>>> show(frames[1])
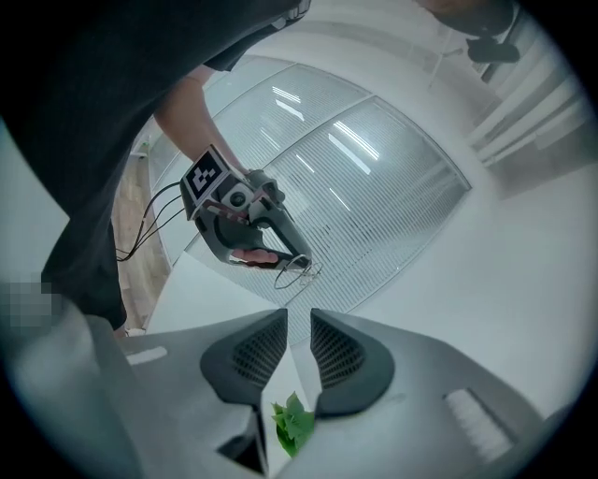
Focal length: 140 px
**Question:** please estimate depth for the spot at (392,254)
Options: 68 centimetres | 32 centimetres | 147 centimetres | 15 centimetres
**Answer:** 68 centimetres

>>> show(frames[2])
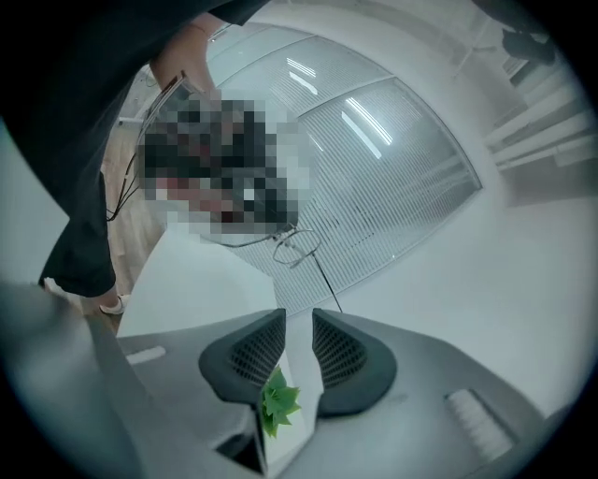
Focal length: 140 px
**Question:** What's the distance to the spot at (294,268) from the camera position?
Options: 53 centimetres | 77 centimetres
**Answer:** 77 centimetres

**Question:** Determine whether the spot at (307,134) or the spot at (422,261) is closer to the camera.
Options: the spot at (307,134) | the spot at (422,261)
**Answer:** the spot at (422,261)

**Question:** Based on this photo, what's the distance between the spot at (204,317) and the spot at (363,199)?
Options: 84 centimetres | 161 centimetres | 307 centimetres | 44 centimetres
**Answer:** 84 centimetres

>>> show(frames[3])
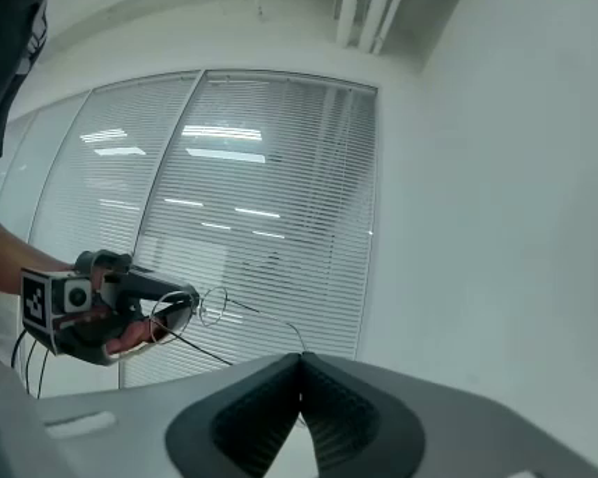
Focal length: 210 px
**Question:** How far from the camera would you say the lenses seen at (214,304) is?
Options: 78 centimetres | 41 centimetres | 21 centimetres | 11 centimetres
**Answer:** 78 centimetres

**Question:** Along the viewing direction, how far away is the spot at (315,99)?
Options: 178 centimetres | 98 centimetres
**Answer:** 98 centimetres

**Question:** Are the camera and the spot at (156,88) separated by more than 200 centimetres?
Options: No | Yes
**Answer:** No

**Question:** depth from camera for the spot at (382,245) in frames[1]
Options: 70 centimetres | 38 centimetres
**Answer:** 70 centimetres

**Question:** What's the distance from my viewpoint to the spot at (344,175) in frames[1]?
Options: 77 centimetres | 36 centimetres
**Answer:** 77 centimetres

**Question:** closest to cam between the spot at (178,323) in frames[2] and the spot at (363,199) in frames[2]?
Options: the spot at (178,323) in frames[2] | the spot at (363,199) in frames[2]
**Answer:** the spot at (178,323) in frames[2]

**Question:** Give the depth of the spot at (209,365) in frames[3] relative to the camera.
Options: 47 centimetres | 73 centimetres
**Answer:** 73 centimetres

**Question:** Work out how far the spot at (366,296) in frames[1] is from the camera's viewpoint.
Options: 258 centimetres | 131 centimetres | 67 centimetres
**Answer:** 67 centimetres

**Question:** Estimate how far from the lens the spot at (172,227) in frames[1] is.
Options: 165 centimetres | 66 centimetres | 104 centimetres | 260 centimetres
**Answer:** 104 centimetres

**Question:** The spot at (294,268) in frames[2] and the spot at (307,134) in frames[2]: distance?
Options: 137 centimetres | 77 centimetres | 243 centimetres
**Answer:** 77 centimetres

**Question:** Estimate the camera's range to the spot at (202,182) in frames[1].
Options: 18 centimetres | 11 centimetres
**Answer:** 11 centimetres

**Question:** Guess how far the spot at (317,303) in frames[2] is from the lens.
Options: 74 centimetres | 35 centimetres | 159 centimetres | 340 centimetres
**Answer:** 74 centimetres

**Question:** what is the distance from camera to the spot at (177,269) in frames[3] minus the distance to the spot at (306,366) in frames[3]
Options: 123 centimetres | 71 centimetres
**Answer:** 71 centimetres

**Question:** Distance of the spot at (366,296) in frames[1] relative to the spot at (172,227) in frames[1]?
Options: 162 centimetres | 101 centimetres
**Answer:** 162 centimetres

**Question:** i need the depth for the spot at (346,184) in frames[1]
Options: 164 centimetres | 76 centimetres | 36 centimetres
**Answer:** 76 centimetres

